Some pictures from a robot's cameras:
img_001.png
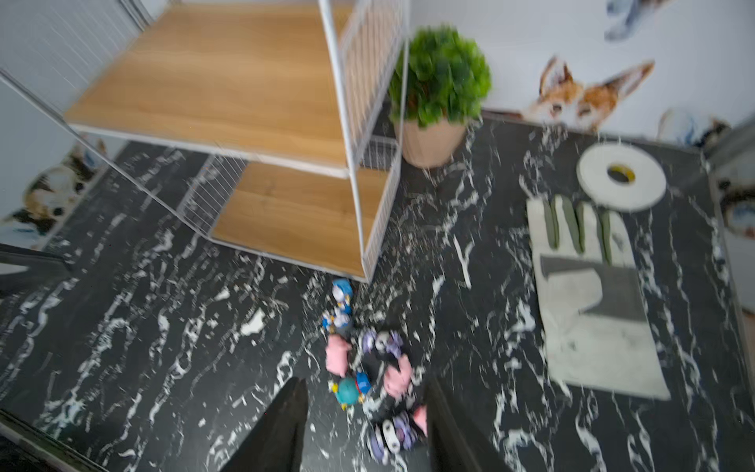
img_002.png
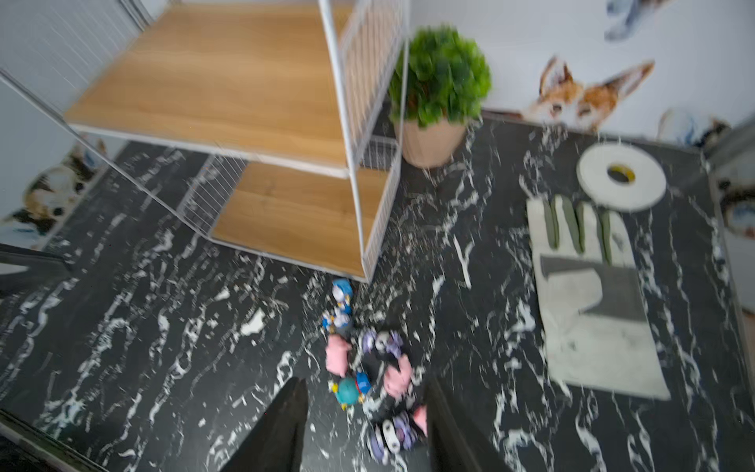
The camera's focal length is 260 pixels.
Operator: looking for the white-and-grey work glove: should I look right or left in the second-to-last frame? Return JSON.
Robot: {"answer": "right"}
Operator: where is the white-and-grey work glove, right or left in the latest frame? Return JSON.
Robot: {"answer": "right"}
